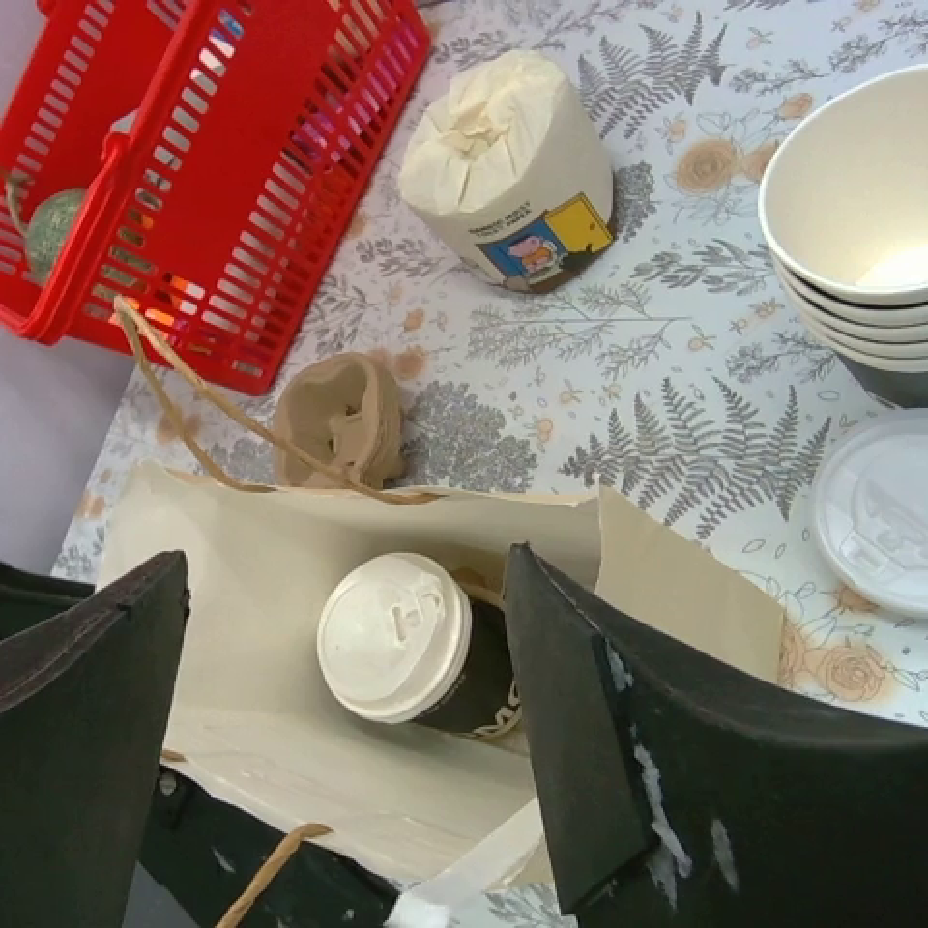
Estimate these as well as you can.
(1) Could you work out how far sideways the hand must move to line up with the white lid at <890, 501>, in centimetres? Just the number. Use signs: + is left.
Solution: -25.2
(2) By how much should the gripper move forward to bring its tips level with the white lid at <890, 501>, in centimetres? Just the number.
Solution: 13.5
